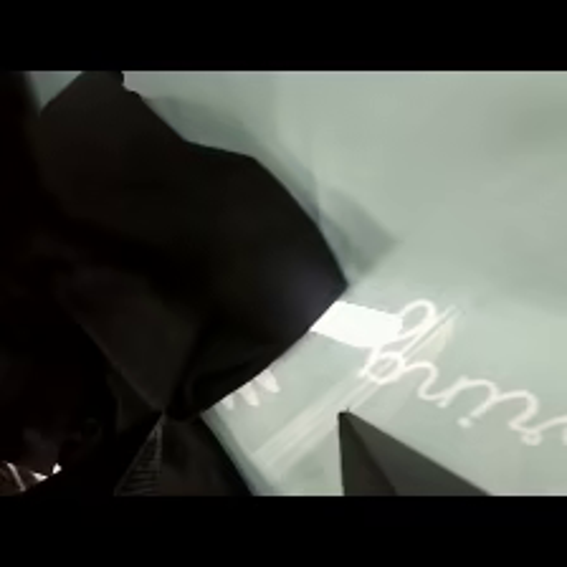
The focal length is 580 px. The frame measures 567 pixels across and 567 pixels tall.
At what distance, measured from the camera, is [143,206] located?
22.4 cm

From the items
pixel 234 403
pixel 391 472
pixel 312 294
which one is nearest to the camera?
pixel 391 472

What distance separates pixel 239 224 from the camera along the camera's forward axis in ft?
0.679

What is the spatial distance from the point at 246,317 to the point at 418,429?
7.5cm

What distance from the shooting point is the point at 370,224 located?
176mm

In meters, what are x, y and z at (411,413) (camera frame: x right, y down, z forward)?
(0.059, 0.035, 0.206)

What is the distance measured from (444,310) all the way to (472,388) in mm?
28

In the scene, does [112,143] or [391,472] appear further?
[112,143]

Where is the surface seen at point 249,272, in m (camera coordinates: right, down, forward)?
(0.001, -0.016, 0.213)

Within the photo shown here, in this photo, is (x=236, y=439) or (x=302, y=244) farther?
(x=236, y=439)

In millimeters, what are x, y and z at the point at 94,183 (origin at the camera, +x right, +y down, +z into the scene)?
(-60, -52, 229)

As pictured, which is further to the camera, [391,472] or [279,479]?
[279,479]

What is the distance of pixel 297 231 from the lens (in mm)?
197

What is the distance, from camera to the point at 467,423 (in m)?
0.190

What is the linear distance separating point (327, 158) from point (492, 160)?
0.049 m

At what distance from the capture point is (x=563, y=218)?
13.7cm

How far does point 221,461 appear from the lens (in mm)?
322

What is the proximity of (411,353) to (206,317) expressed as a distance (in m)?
0.081

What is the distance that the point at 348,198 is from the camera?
0.177 meters

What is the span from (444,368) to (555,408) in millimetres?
33

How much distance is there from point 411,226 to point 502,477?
90 mm

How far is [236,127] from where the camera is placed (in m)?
0.194

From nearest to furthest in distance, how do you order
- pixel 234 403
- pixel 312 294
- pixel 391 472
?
1. pixel 391 472
2. pixel 312 294
3. pixel 234 403
